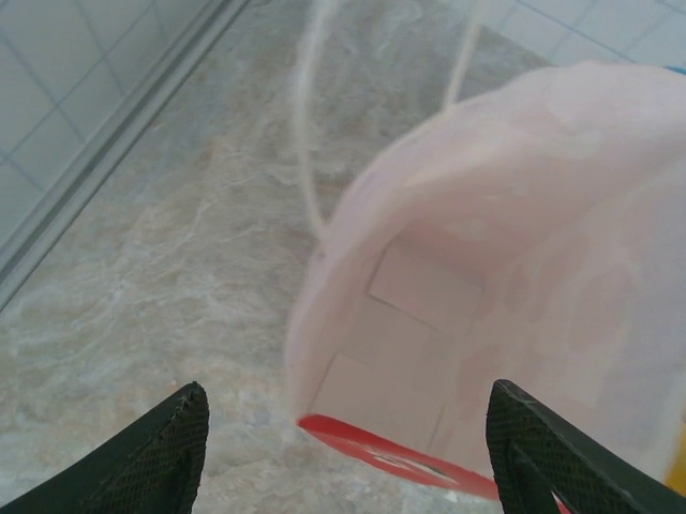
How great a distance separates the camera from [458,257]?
0.44m

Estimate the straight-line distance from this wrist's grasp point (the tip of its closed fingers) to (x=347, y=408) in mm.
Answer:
305

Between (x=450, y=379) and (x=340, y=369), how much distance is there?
10.9 centimetres

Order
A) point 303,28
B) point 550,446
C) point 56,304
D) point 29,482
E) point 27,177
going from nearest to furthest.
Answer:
point 550,446
point 29,482
point 56,304
point 27,177
point 303,28

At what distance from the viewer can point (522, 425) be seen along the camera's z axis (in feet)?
0.25

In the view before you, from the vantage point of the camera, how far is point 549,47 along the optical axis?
0.56 metres

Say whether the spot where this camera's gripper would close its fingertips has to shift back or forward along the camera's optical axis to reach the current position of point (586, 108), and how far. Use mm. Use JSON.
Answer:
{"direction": "forward", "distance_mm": 135}

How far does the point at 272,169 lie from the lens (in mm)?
436

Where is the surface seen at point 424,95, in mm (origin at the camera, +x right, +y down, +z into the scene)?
(100, -195, 500)

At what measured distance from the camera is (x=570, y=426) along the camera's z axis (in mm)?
70

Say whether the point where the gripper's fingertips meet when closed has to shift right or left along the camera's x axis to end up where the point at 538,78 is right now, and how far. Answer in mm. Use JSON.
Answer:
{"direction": "right", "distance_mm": 95}

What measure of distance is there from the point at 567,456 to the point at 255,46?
514 millimetres

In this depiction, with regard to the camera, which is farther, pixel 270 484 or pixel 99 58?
pixel 99 58

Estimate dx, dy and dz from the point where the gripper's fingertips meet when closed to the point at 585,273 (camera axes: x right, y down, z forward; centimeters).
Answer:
(16.2, -2.3, 18.3)

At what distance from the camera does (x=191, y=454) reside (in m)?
0.09

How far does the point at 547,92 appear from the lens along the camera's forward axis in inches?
8.36

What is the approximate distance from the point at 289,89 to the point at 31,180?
0.28 m

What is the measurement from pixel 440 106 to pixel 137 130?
337 millimetres

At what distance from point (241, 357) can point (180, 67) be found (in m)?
0.32

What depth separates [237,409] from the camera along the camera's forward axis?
365 millimetres

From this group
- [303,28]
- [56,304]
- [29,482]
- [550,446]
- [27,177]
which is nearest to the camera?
[550,446]

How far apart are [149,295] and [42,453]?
0.15 meters

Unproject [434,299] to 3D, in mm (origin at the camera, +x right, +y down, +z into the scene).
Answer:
(95, 41, 428)

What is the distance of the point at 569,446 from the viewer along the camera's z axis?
63 mm

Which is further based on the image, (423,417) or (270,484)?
(423,417)

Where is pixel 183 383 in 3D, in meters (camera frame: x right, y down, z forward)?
(-0.137, 0.108, 0.363)

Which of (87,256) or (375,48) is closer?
(87,256)
